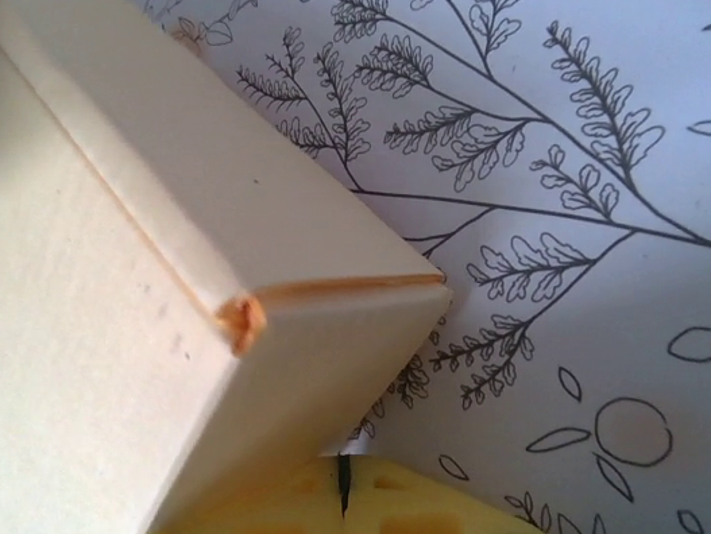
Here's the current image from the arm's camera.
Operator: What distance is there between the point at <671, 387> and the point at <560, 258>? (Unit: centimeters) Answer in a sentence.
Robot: Between the point at <671, 387> and the point at <560, 258>, the distance is 2.2 centimeters.
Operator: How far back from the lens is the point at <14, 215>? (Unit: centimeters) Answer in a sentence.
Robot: The camera sees the point at <14, 215> at a depth of 7.8 centimeters.
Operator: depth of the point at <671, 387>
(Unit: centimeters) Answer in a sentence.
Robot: Measured from the camera, the point at <671, 387> is 6.6 centimeters away.
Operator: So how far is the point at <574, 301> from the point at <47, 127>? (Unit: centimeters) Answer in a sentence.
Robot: The Euclidean distance from the point at <574, 301> to the point at <47, 127> measures 7.7 centimeters.
